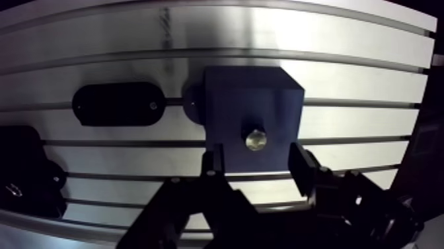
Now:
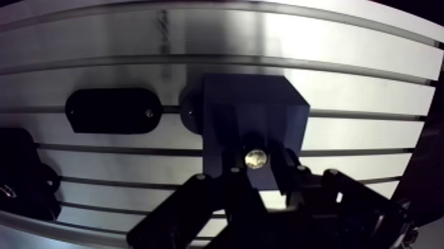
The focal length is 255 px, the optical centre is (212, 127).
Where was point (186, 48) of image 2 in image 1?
[188, 42]
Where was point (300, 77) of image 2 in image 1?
[296, 67]
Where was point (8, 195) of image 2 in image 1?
[14, 193]
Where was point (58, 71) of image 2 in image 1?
[65, 68]
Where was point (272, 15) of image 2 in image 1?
[265, 10]
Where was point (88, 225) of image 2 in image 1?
[94, 221]
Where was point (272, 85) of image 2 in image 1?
[269, 74]
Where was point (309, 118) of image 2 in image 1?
[304, 107]
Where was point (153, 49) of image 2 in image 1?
[156, 45]
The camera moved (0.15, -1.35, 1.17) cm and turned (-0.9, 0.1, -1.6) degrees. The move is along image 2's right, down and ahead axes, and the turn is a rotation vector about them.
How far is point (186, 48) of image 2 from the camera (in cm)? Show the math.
In image 1: (188, 42)
Lens distortion: small
Without the rotation = (188, 42) rotated by (0.9, -0.1, 1.6) degrees = (190, 37)
Parallax in y = 37 - 48 = -11 px
Pixels from centre = 37 - 127 = -90 px
Depth = (focal length * move down - pixels from centre * move ahead) / parallax = (255 * (-1.35) - (-90) * 1.17) / (-11) = (-344.25 - (-105.3)) / (-11) = -238.95 / (-11) = 21.7 cm
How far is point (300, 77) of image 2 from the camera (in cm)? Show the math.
In image 1: (296, 67)
Lens distortion: too large to triangulate
Estimated depth ≈ 22.9 cm
